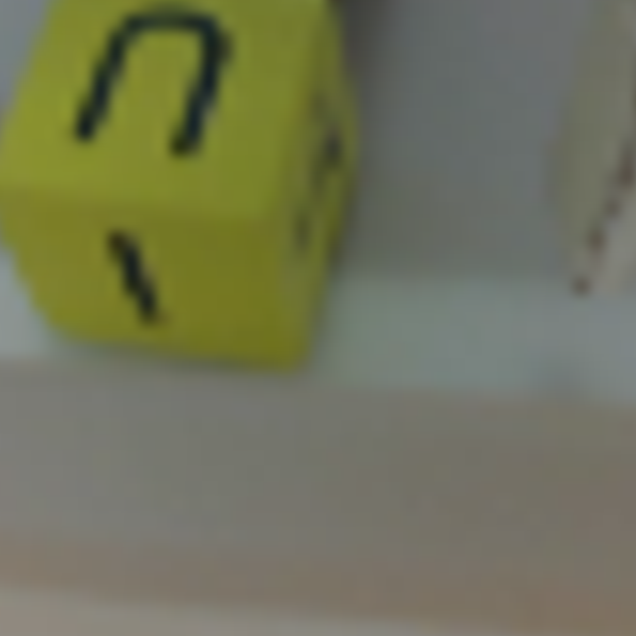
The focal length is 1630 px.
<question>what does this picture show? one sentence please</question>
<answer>it shows a yellow block with dark markings on its faces, on a pale greyish surface.</answer>
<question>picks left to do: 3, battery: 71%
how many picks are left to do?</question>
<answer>there are 3 picks left to do.</answer>
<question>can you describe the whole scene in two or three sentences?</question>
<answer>a yellow block with dark lines drawn on its faces is in the upper left, partly cut off by the top of the frame. a pale object with small brownish marks pokes in at the right edge. the background is plain grey and pale blue-green, turning more brownish toward the bottom.</answer>
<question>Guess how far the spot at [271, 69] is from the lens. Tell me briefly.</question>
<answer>Estimated at 17.3 centimeters.</answer>
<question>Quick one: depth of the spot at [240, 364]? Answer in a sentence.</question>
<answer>The spot at [240, 364] sits about 19.1 centimeters away.</answer>
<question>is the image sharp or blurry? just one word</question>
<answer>blurry</answer>
